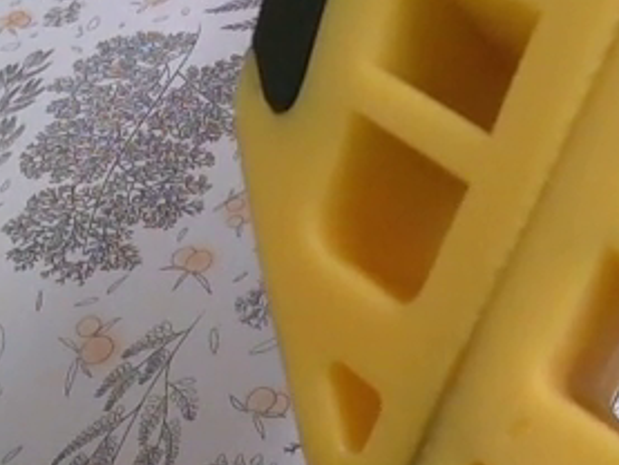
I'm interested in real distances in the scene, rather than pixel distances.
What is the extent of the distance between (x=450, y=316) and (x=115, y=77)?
36.9 cm

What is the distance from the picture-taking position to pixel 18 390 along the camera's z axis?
0.936 feet

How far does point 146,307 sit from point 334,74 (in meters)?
0.254

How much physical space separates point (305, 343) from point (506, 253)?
1.8 centimetres

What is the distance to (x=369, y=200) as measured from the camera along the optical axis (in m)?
0.065

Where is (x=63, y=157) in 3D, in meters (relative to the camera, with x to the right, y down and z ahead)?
(-0.098, -0.029, 0.368)

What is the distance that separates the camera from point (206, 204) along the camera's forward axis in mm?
338

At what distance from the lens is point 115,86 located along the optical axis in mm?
399

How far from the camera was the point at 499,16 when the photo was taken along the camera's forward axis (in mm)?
56

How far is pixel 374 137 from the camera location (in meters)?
0.061

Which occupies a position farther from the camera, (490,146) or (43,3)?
(43,3)

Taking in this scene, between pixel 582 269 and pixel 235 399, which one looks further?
pixel 235 399

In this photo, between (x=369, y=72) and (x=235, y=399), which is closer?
(x=369, y=72)

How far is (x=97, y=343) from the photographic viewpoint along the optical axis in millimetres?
296

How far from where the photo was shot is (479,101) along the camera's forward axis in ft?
0.222

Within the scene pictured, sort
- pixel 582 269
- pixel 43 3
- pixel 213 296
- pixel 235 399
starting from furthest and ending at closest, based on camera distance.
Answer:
pixel 43 3 > pixel 213 296 > pixel 235 399 > pixel 582 269

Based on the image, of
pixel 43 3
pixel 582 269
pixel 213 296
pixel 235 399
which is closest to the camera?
pixel 582 269

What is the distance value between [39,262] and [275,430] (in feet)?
0.385

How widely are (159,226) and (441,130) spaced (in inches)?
11.21

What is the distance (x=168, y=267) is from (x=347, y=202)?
259mm

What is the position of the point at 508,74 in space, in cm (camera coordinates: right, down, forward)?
(1.5, -1.2, 6.6)

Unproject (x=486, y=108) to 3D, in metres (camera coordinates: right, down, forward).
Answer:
(0.014, -0.010, 0.069)

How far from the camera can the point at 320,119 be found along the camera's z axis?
6.1 centimetres
